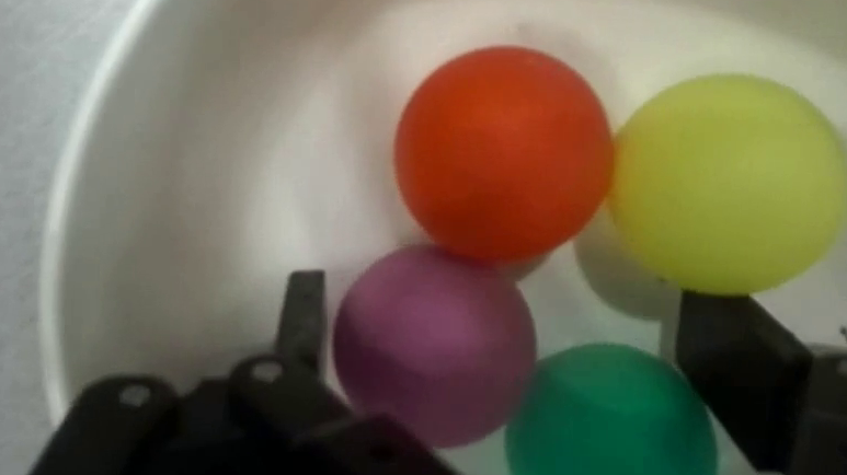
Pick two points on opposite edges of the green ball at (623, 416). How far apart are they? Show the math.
True size: about 3.5 cm
Endpoints: (512, 416), (708, 416)
Size in the image = 708 - 512 = 196 px
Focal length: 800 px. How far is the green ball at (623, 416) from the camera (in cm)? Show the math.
Distance from the camera = focal length * true size / size in the image = 800 * 3.5 / 196 = 14.3 cm
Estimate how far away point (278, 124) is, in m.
0.160
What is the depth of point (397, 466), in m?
0.092
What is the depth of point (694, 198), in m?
0.134
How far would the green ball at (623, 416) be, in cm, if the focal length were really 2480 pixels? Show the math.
Distance from the camera = focal length * true size / size in the image = 2480 * 3.5 / 196 = 44.3 cm
